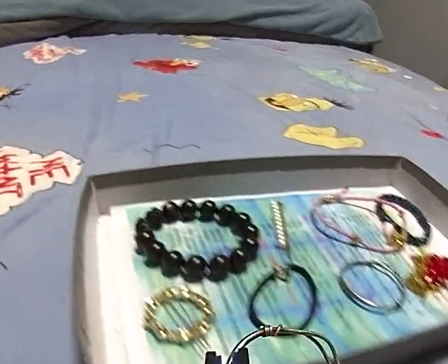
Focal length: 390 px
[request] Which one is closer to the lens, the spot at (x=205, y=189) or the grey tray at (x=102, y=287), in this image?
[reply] The closer one is the grey tray at (x=102, y=287).
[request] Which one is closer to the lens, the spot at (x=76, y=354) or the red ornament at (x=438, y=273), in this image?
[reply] The closer one is the spot at (x=76, y=354).
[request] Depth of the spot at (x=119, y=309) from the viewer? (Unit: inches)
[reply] Somewhere near 8.3 in.
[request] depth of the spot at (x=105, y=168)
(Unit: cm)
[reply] Depth: 35.7 cm.
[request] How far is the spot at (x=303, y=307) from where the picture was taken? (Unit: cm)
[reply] 22.4 cm or so.
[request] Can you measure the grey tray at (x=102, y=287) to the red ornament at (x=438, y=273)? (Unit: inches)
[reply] About 9.3 in.
